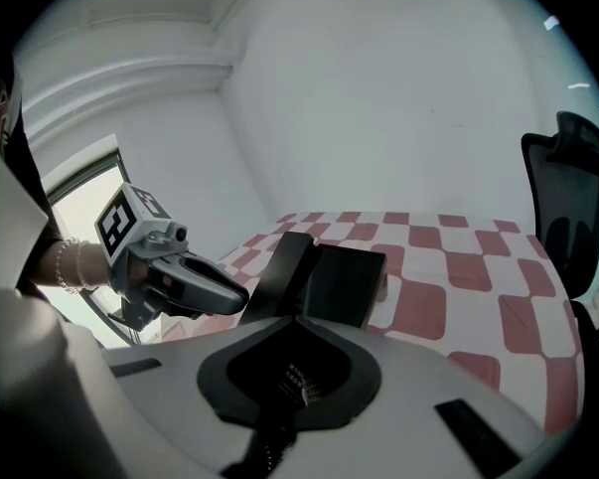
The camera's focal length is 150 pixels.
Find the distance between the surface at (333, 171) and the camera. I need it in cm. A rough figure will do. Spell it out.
ninety-eight centimetres
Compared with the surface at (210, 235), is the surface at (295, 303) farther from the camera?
nope
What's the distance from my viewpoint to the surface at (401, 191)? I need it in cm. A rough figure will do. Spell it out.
seventy-nine centimetres
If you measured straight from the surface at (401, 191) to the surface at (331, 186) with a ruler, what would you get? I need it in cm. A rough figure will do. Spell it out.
forty-eight centimetres
